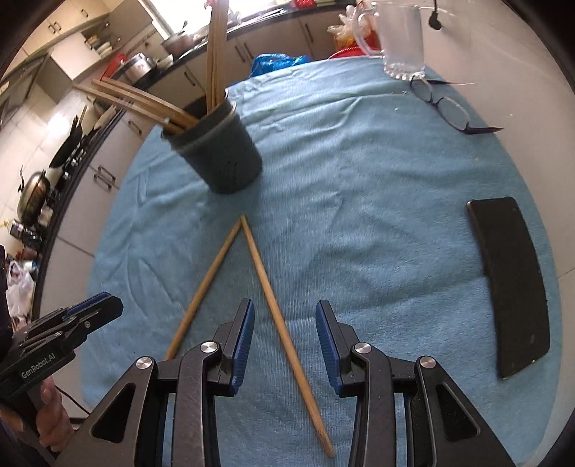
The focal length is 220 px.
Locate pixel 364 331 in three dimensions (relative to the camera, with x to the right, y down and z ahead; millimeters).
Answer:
(61, 62, 149)

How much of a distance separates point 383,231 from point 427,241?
41 mm

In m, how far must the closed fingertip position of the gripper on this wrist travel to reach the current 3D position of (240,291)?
0.08

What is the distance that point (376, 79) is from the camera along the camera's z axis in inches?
10.57

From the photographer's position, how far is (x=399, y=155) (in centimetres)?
19.8

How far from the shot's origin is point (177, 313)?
0.21 meters

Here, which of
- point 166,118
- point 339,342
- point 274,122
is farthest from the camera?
point 274,122

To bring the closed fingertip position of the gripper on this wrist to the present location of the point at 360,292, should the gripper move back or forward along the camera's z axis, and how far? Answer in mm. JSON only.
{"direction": "forward", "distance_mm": 33}

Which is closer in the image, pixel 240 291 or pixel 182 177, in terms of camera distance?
pixel 240 291

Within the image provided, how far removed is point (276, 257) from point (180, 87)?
153.8 centimetres

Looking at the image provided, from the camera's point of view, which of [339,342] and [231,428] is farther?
[231,428]

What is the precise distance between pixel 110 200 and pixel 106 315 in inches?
42.24

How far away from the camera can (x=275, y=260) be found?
0.648ft

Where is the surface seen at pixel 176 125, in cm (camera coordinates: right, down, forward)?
(-11.7, -13.5, 19.4)

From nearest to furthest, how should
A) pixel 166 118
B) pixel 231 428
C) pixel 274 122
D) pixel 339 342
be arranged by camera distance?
pixel 339 342
pixel 231 428
pixel 166 118
pixel 274 122

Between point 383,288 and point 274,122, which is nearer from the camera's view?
point 383,288

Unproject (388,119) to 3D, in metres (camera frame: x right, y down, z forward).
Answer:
(0.133, -0.165, 0.223)

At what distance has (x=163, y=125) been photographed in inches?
7.25

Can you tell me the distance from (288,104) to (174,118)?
185 millimetres

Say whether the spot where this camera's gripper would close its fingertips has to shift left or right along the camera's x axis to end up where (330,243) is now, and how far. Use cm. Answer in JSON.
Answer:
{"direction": "right", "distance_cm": 3.9}

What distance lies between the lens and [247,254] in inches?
8.25

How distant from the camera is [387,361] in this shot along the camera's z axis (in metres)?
0.07

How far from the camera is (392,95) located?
239 millimetres

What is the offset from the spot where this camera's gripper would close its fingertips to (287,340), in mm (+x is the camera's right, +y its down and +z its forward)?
(2, 35, 31)

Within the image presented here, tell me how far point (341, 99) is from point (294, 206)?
7.76 inches

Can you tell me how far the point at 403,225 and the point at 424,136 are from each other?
0.13 m

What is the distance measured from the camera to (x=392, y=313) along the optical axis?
0.15 metres
